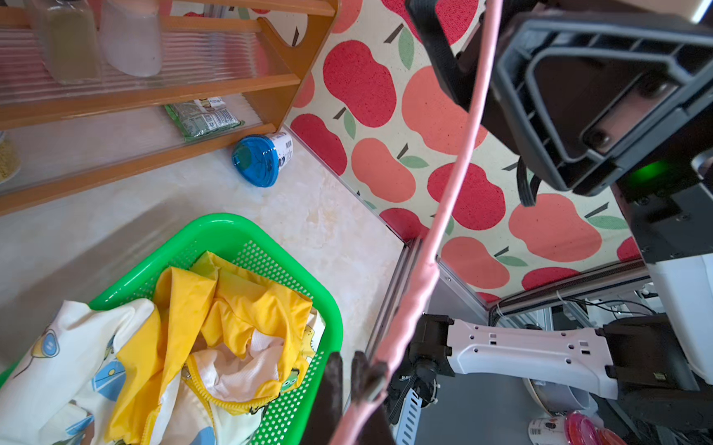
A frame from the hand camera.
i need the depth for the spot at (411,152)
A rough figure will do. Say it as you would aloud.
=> sixty-four centimetres
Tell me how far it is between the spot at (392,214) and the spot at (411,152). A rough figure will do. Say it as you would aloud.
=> eighteen centimetres
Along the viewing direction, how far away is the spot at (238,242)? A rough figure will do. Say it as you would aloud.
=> forty-two centimetres
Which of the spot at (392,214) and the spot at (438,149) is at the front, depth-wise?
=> the spot at (438,149)
